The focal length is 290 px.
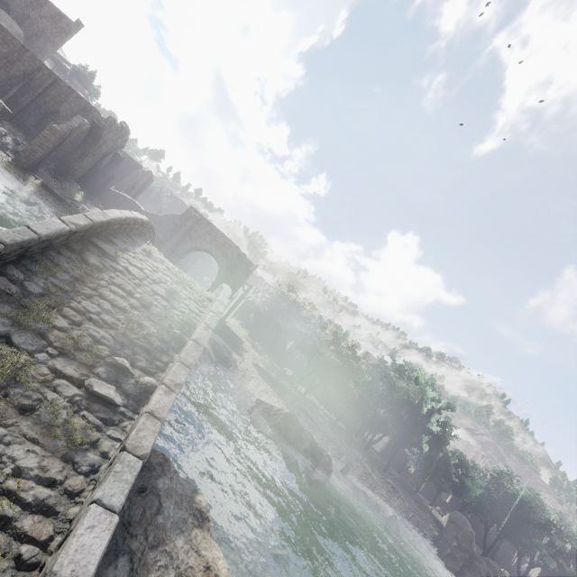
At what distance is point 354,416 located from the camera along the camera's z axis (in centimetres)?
4962

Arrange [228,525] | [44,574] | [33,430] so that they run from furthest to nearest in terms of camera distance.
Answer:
[228,525], [33,430], [44,574]

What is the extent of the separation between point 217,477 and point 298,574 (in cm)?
371

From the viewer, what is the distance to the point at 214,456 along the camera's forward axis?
437 inches

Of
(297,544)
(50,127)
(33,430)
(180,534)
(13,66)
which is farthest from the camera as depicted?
(13,66)

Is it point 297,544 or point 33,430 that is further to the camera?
point 297,544

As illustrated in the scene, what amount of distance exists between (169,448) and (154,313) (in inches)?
194

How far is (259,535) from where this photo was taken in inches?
353

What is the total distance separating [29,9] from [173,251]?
64.3m

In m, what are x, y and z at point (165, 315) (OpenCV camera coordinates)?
(-3.14, 0.68, 7.35)

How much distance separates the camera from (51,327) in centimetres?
507

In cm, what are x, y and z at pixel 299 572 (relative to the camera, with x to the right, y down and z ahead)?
(35, 887, 899)

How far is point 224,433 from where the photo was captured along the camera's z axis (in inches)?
547

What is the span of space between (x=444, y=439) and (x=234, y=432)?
30.0m

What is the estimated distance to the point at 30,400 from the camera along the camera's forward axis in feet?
13.2

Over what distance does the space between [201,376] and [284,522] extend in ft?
25.2

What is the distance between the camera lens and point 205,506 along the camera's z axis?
189 inches

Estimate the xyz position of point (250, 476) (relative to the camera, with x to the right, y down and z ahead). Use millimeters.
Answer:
(-1604, 7870, 12078)

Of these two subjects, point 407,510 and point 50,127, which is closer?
point 50,127

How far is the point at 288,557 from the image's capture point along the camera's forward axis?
868cm

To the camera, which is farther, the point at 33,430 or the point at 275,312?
the point at 275,312

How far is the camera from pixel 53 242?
236 inches

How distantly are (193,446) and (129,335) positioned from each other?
6.50 metres
